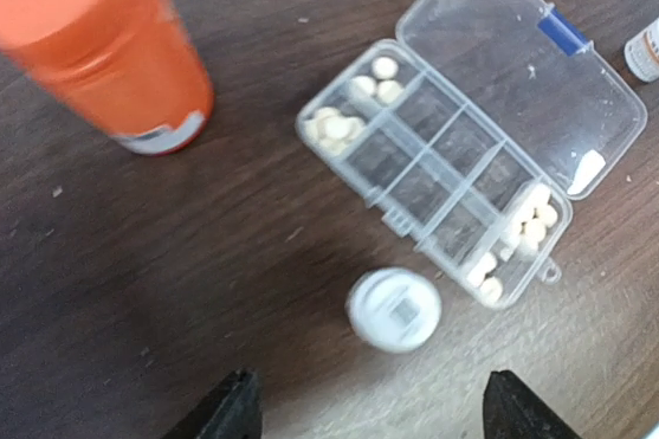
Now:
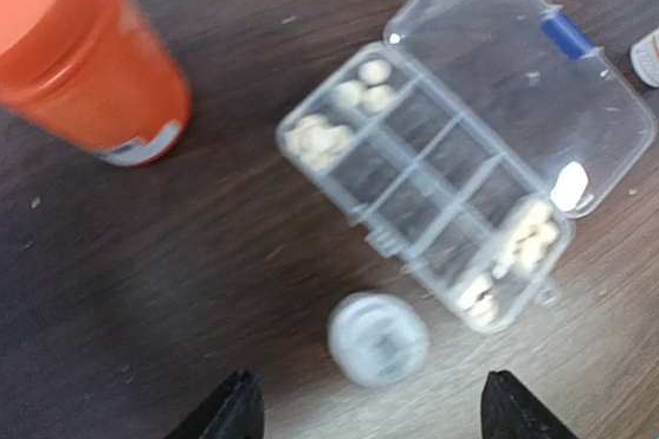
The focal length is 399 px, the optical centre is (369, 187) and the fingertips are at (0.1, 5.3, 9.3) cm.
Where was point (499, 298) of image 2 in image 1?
[506, 277]
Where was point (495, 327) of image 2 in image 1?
[503, 303]
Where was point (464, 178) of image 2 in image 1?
[470, 164]
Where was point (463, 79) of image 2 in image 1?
[467, 74]
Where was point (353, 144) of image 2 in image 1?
[367, 133]
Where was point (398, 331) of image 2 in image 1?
[415, 297]
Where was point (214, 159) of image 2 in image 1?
[236, 147]
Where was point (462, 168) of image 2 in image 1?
[468, 155]
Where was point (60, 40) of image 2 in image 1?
[102, 29]
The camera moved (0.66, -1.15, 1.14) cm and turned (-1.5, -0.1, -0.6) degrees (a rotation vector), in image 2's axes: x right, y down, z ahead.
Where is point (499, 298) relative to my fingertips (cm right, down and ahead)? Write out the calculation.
Same point in image 1: (506, 277)
Lens distortion: too large to triangulate
Estimated depth: about 16.7 cm
Right of the camera: about 5.8 cm
Down from the camera: about 5.0 cm
Offset = (right, down, depth) - fingertips = (5.8, 5.0, 16.7) - (0.1, 5.3, 9.3) = (5.7, -0.3, 7.4) cm
Is that point where the fingertips would close? no
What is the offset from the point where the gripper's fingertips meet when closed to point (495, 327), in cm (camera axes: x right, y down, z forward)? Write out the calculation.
Same point in image 1: (503, 303)
Lens distortion: large, but it mostly cancels out here
Without the rotation = (503, 303) rotated by (1.5, 0.1, 0.6) degrees = (502, 293)
Disparity in y = 293 - 327 = -34 px
Pixels from centre = 293 - 187 = 106 px
Depth = (focal length * move down - pixels from centre * move ahead) / disparity = (399 * (-1.15) - 106 * 1.14) / (-34) = (-458.85 - 120.84) / (-34) = -579.69 / (-34) = 17.0 cm
Right of the camera: about 5.8 cm
Down from the camera: about 6.5 cm
Offset = (right, down, depth) - fingertips = (5.8, 6.5, 17.0) - (0.1, 5.3, 9.3) = (5.7, 1.2, 7.7) cm
Is that point where the fingertips would close? no
